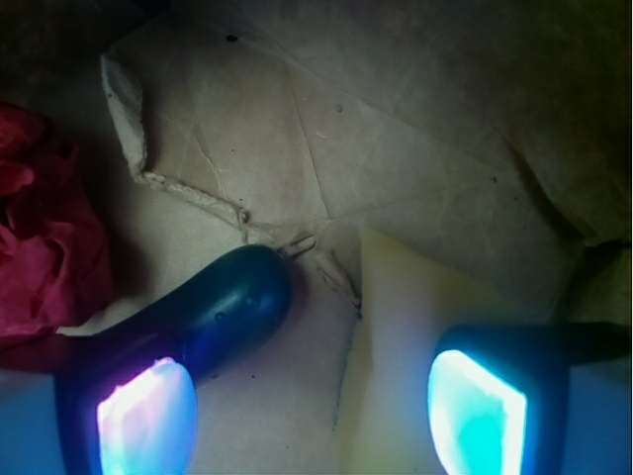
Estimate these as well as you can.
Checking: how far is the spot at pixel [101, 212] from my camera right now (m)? I'd say 0.092 meters.
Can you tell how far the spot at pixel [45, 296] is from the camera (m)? That's 0.063 meters.
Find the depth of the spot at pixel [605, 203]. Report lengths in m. 0.076 meters, roughly.
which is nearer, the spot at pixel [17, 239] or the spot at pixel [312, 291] It's the spot at pixel [17, 239].
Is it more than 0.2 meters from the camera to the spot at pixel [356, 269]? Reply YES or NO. NO
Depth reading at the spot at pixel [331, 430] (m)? It's 0.089 meters away.
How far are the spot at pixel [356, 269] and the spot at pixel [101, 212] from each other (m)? About 0.075 meters.
